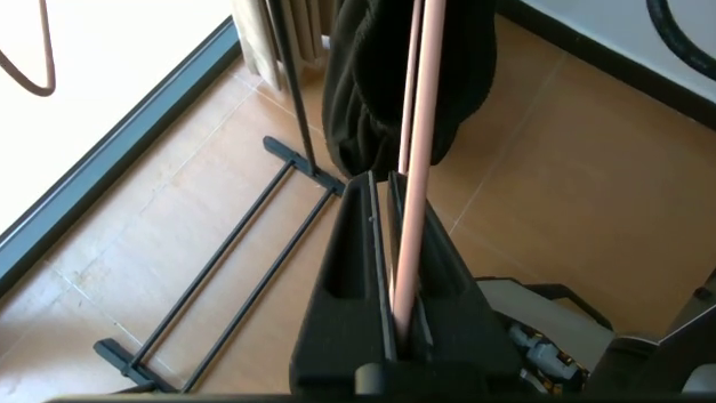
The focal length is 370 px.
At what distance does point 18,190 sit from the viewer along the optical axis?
1.12 metres

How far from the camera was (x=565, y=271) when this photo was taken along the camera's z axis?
3.634ft

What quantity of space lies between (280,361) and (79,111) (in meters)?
1.00

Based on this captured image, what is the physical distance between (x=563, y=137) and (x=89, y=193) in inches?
61.06

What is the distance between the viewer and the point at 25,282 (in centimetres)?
109.5

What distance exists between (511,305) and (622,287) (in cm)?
49.6

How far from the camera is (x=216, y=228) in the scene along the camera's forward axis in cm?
115.3

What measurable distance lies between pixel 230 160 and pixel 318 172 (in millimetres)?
305

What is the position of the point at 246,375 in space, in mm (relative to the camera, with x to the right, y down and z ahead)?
(-312, 483, 1020)

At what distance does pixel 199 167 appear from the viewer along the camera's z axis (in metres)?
1.23

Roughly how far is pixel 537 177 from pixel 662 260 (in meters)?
0.43

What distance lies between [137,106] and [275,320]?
0.86 meters

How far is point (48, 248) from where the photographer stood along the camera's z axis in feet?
3.71

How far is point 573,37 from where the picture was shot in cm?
129.0

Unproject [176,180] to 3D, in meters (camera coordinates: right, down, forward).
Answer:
(-0.598, -0.067, 1.210)

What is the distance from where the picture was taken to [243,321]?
1065mm

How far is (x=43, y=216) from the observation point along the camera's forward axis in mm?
1119

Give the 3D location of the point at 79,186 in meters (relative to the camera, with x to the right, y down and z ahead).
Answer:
(-0.880, -0.047, 1.151)
